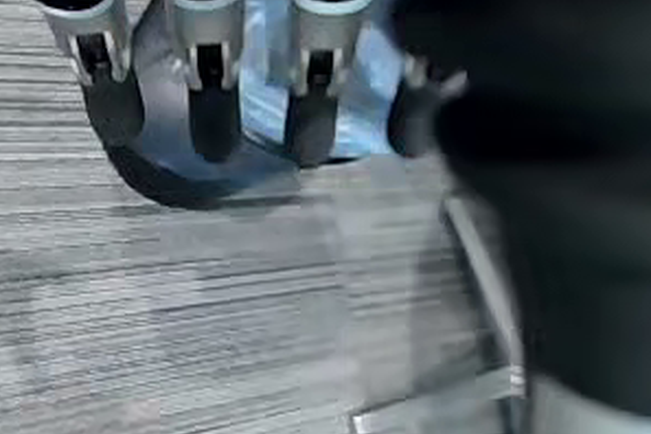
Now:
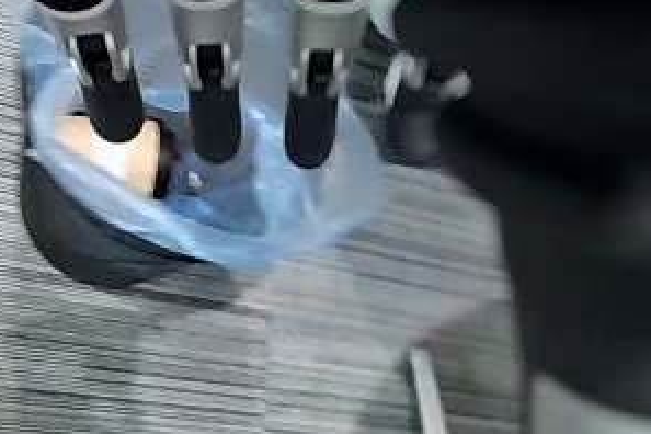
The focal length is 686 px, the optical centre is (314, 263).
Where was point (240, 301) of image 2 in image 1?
[305, 191]
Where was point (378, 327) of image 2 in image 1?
[417, 187]
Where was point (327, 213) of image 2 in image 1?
hidden
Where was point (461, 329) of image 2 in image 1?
hidden
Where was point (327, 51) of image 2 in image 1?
on the gripper
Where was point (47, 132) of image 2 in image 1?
hidden
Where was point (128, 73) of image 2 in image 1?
on the gripper
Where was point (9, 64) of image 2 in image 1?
hidden
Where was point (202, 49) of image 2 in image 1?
on the gripper
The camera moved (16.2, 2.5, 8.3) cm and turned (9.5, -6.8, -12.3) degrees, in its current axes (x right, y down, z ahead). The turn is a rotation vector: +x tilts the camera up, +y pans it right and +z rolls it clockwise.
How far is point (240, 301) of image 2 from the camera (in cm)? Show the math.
Same point in image 1: (305, 191)
Lens distortion: small
Corrected for the turn = (305, 191) rotated by (-9.5, 6.8, 12.3) degrees = (390, 313)
Parallax in x = 390 - 240 = 150 px
Pixels from centre = 390 - 314 = 76 px
Depth = (focal length · move right - pixels from centre · move ahead) / parallax = (686 · 16.2 - 76 · 8.3) / 150 = (11113.2 - 630.8) / 150 = 10482.4 / 150 = 69.9 cm
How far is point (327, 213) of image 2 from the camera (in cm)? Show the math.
Same point in image 1: hidden, so can't triangulate
Depth ≈ 47.0 cm
